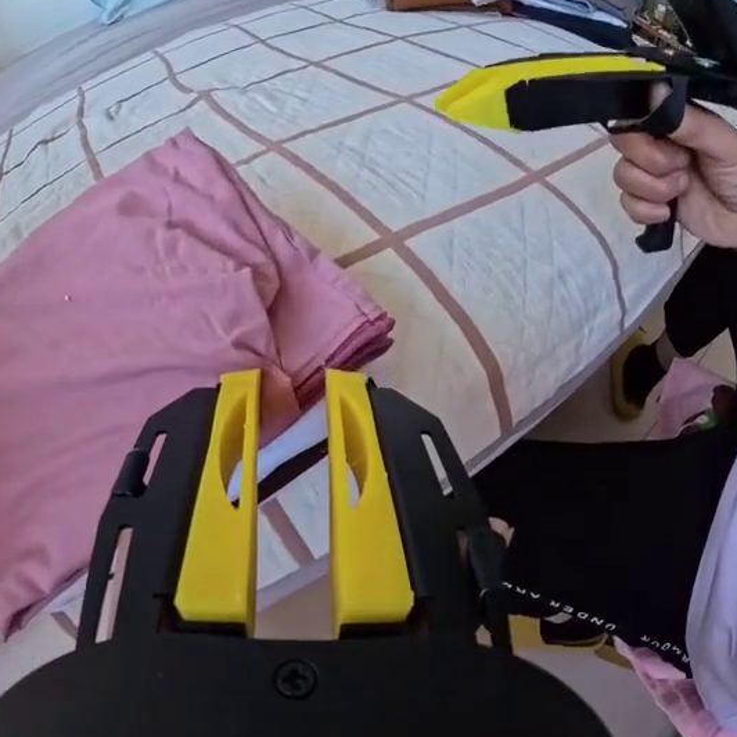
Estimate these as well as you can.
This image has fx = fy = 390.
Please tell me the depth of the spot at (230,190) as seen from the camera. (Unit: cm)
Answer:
Its depth is about 22.4 cm.
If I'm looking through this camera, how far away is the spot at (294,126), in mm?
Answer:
Its depth is about 431 mm.
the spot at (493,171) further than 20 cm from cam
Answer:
yes
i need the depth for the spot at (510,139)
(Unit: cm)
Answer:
I'd estimate 41.8 cm.
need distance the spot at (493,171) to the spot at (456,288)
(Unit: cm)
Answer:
Around 17.3 cm.
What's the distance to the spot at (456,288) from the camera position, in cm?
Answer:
Roughly 32.2 cm.
